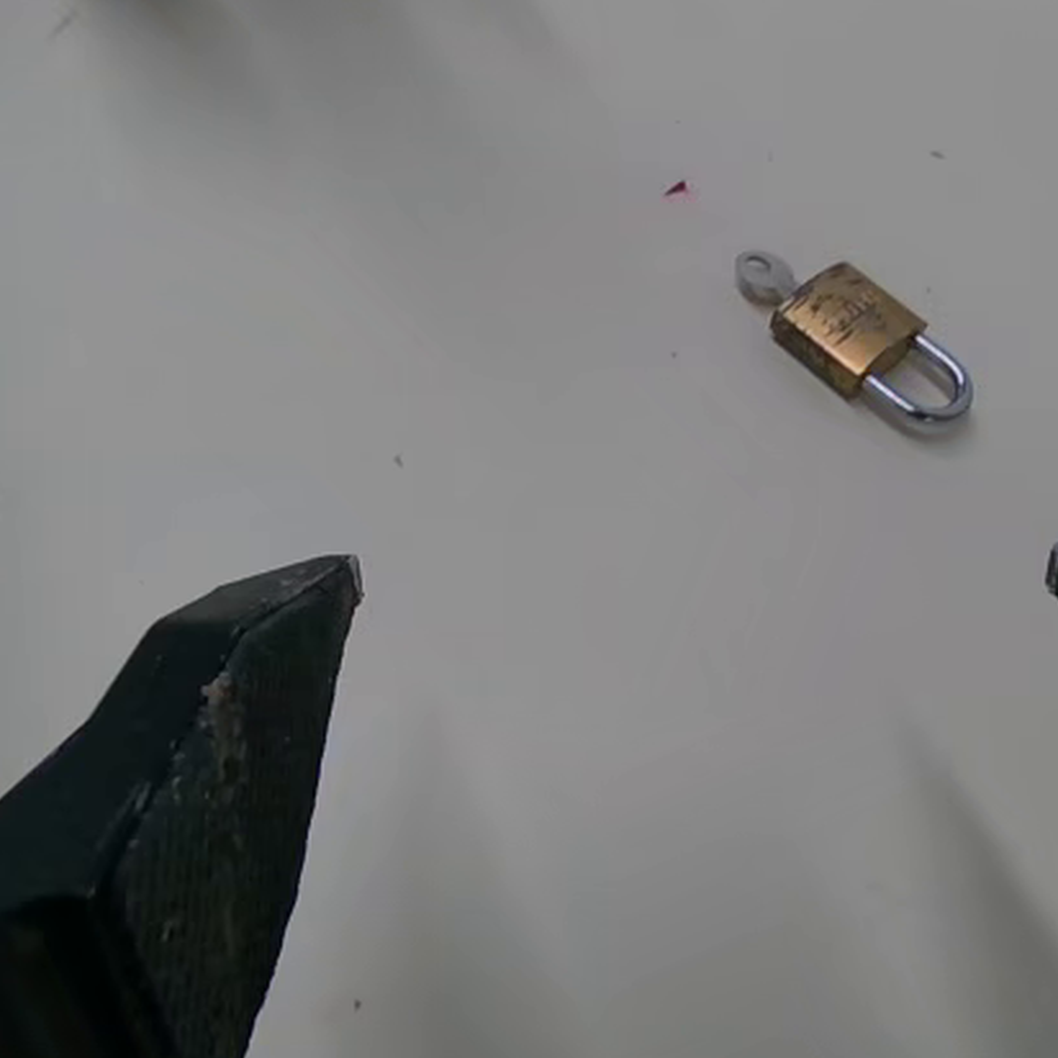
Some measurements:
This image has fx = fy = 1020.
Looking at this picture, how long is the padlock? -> 5.7 centimetres.
